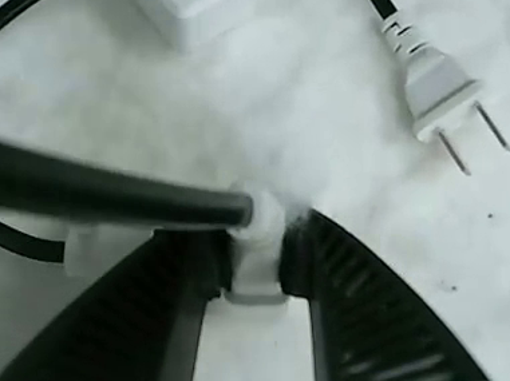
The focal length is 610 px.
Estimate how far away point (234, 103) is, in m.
0.16
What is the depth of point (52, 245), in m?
0.14
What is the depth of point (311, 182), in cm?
15.2
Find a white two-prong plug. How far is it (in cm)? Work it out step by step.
Location: (441, 94)
Endpoints: (407, 105), (470, 76)
Size in the image = sqrt((470 - 407)^2 + (105 - 76)^2) = 69 px
True size ≈ 1.7 cm
Distance from the camera = focal length * true size / size in the image = 610 * 1.7 / 69 = 15.0 cm
